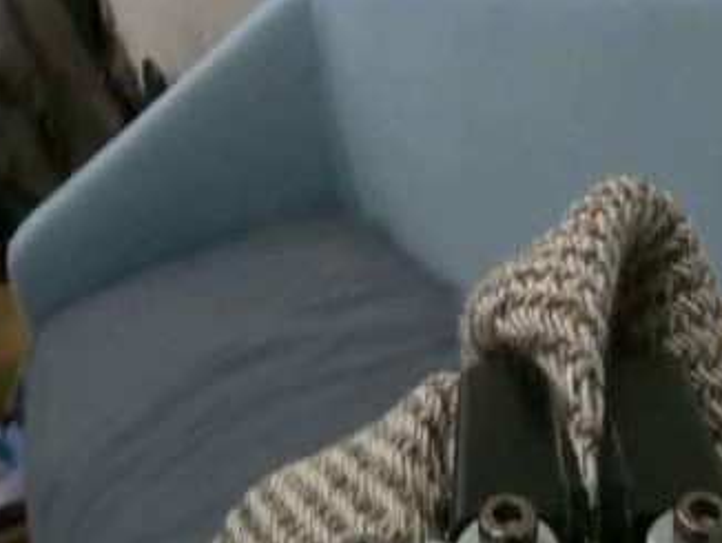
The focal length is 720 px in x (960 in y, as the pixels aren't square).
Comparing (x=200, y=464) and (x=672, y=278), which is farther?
(x=200, y=464)

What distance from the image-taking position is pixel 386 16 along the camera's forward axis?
1.163 meters

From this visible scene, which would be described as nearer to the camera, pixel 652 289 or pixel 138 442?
pixel 652 289

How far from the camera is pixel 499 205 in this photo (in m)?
0.966

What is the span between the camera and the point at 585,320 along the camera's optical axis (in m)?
0.111

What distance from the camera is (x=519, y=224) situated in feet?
3.033

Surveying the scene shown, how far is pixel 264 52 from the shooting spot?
140.2cm

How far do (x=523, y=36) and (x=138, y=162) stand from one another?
79.3cm

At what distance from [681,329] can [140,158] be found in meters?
1.338

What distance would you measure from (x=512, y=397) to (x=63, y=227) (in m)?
1.369

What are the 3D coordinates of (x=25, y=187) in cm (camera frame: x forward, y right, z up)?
(172.9, -71.3, 13.1)

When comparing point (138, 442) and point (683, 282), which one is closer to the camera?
point (683, 282)

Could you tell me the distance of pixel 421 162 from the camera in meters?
1.156

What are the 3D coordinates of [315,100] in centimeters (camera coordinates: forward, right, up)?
(143.9, -7.9, 24.2)

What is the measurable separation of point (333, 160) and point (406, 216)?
270 mm

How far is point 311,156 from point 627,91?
2.776 ft

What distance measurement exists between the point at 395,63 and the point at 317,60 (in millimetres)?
289

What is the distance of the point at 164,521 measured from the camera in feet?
2.418

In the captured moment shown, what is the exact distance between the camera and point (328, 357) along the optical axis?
36.19 inches

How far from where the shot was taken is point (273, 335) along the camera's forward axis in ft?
3.244

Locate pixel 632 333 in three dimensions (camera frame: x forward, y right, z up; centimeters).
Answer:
(12.6, 5.0, -0.8)
